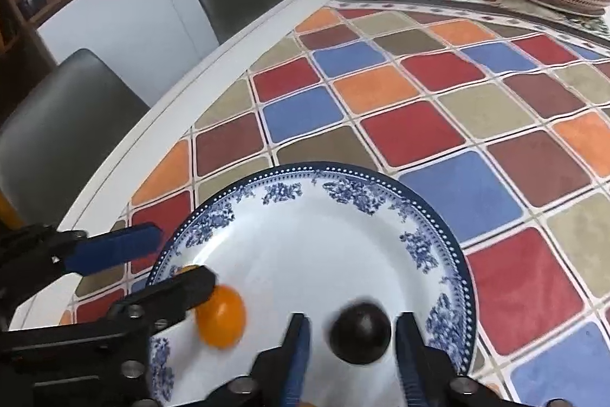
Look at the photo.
> If the dark plum is struck on the side facing away from the orange at <221, 316>, which way does it get knocked from the camera's view, right or left?
left
> Which is horizontally closer to the image's left edge, the dark plum or the orange at <221, 316>?
the orange
> Which fits the blank to make this true, closer to or farther from: 'the orange at <221, 316> is ___ the camera than the dark plum'?
farther from
